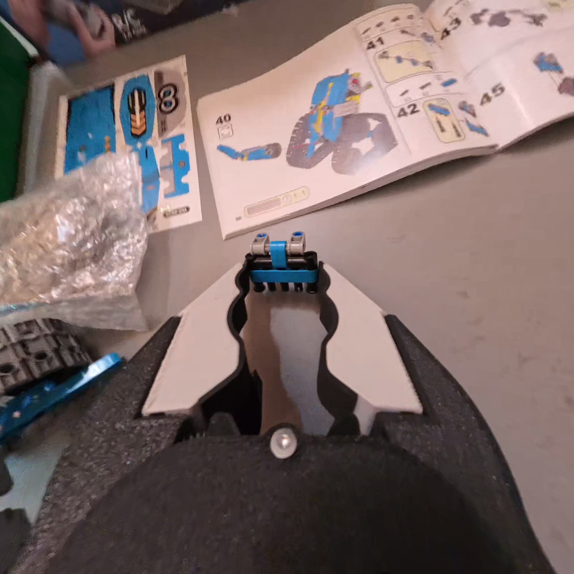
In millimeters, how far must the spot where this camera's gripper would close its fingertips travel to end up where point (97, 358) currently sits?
147

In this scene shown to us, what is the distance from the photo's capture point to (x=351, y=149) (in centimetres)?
16.0

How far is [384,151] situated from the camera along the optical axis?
0.15m

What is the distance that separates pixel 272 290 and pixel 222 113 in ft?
0.51

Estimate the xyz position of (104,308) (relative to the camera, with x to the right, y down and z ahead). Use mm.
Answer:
(-109, 13, 144)

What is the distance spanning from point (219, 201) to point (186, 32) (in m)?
0.18

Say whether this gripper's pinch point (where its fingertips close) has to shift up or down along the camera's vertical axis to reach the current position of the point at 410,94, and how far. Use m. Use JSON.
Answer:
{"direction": "up", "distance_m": 0.109}

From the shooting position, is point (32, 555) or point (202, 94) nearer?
point (32, 555)

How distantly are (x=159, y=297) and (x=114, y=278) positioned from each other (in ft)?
0.10

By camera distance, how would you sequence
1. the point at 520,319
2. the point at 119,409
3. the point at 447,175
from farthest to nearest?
the point at 447,175 → the point at 520,319 → the point at 119,409

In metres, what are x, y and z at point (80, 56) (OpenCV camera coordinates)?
(-0.202, -0.226, 0.236)

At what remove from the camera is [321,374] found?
77 mm

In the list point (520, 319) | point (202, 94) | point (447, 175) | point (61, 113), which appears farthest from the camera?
point (61, 113)

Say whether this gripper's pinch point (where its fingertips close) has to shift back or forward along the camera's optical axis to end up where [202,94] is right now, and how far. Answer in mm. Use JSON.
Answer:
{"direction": "forward", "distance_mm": 52}

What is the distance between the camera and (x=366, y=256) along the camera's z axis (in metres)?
0.15

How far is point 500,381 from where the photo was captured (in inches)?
5.04

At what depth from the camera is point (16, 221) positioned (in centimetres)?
14.2

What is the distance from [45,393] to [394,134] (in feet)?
0.85

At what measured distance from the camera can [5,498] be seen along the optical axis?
15.5cm

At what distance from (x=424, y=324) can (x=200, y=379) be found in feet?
0.42

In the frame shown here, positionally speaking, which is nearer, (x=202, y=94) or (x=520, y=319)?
(x=520, y=319)

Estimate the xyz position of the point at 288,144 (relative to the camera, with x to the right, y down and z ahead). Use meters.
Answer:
(0.001, -0.103, 0.175)

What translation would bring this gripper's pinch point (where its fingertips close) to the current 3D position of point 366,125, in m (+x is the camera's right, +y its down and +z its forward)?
(0.052, -0.093, 0.006)

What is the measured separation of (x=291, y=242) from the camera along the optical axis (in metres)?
0.13

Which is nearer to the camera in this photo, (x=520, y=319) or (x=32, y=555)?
(x=32, y=555)

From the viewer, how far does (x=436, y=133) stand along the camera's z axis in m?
0.15

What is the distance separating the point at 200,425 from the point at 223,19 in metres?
0.32
